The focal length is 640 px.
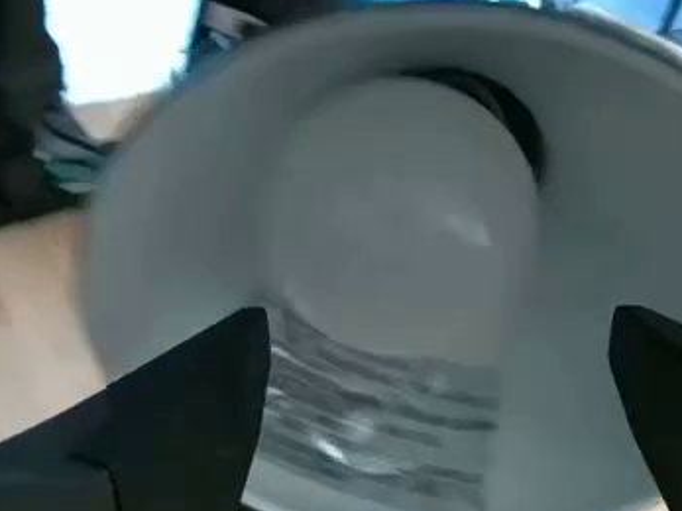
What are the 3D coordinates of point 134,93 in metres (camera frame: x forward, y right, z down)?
(0.781, -0.248, -0.197)

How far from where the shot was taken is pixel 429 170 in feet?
0.491

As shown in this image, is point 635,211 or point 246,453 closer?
point 246,453

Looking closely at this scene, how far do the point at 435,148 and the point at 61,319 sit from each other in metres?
0.435

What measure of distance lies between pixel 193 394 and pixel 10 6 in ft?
1.557

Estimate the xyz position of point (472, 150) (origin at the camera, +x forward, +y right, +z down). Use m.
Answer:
(0.148, 0.031, -0.025)

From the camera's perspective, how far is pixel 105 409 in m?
0.072

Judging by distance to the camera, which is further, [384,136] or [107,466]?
[384,136]

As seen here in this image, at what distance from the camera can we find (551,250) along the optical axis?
150mm

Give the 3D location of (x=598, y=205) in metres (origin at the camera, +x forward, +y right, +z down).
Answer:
(0.142, 0.059, -0.012)

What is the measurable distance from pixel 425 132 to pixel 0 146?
49.4 centimetres

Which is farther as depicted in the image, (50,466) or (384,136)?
(384,136)

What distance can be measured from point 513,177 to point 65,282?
472 millimetres

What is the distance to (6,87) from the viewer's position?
0.488 meters

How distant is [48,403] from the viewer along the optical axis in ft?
1.476

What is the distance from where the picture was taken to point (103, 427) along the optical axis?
0.068 m

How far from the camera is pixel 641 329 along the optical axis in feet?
0.304

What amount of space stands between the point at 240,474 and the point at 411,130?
0.088 m

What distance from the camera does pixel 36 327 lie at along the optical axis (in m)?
0.499

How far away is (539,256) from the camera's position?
5.95 inches

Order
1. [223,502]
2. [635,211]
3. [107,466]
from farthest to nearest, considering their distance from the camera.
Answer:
[635,211] → [223,502] → [107,466]

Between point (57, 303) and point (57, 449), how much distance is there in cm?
49.5

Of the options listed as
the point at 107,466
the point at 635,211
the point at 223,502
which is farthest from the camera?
the point at 635,211
